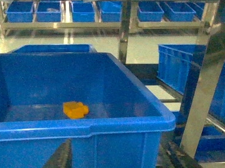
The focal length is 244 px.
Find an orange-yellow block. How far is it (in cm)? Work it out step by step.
Position in the image: (75, 110)
Edges: (63, 110), (89, 110)
Span in the image = 89 - 63 = 26 px
Actual span ≈ 7.6 cm
Distance = focal length × actual span / span in the image = 244 × 7.6 / 26 = 71.3 cm
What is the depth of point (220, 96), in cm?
70.3
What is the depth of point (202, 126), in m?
0.460
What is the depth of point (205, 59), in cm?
39.0
